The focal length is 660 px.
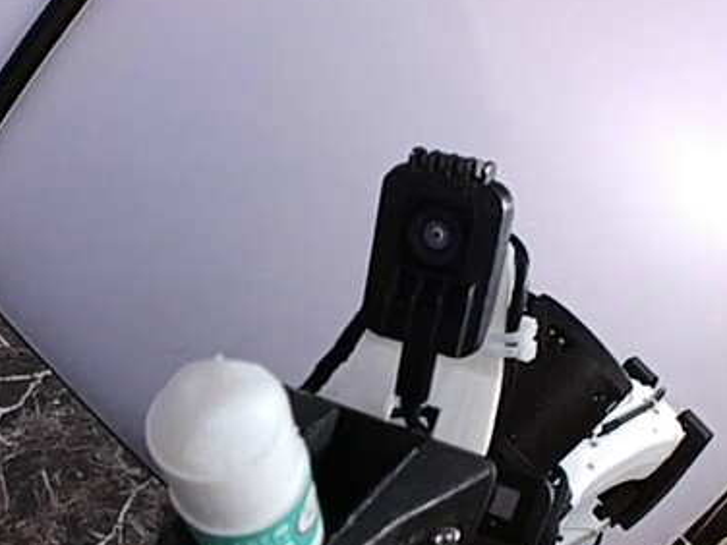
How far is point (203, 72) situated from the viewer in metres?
0.747

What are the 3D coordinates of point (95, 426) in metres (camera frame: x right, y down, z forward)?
(-0.296, 0.170, 0.682)

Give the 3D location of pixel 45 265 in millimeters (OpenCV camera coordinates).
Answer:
(-406, -13, 784)

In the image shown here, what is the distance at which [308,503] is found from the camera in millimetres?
105

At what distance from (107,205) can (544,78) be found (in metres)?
0.534

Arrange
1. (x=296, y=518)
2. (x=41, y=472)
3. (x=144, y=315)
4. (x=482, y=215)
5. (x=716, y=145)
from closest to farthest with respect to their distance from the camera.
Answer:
(x=296, y=518), (x=482, y=215), (x=41, y=472), (x=716, y=145), (x=144, y=315)

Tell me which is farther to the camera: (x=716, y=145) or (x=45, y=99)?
(x=45, y=99)

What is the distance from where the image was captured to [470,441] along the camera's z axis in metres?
0.198

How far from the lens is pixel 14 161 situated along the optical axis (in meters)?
0.788

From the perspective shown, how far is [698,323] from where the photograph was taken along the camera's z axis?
0.685 metres

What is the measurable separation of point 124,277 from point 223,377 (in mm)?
727

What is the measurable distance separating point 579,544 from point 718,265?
1.192ft

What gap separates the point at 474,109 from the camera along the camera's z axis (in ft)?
2.325

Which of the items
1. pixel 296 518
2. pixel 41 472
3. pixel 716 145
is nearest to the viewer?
pixel 296 518

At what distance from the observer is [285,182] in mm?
739

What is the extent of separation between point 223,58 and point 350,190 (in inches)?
8.60

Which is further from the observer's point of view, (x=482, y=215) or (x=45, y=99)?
(x=45, y=99)

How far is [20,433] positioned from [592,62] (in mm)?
716

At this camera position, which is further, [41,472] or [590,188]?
[590,188]

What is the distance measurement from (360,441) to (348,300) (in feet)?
1.842

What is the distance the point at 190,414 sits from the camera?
90 mm

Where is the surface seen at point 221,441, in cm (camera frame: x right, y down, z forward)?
(-2.0, 2.4, 9.0)

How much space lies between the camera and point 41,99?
77.9 cm
